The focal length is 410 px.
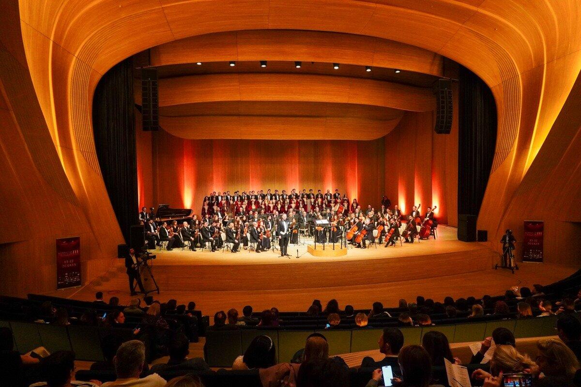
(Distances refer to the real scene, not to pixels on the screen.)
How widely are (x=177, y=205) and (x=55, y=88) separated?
9814 mm

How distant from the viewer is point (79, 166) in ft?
31.4

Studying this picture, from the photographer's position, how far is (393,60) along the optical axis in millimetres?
11750

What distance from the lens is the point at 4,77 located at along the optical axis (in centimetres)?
684

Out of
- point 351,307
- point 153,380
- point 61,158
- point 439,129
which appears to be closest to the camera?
point 153,380

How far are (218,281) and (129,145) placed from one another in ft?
14.7

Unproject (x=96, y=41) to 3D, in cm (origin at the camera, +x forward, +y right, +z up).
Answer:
(943, -441, 346)

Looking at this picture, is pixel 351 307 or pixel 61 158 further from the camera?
pixel 61 158

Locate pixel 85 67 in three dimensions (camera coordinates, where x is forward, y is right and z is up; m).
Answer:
(9.70, -4.80, 2.94)

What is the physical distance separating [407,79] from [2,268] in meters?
13.3

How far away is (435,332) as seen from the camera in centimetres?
242

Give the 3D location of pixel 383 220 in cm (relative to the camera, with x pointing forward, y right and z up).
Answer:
(1207, 271, -80)

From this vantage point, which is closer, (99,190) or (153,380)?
(153,380)

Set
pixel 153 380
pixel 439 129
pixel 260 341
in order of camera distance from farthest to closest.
pixel 439 129
pixel 260 341
pixel 153 380

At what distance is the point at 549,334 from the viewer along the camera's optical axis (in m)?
4.04

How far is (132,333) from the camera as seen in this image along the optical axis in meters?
3.59

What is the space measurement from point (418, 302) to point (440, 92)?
23.8ft

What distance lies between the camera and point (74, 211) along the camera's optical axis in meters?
9.17

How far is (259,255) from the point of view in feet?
34.6

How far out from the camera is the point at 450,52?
1110 cm

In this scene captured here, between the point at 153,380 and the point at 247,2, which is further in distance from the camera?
the point at 247,2

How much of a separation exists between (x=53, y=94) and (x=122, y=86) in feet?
7.68

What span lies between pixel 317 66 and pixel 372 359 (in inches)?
472
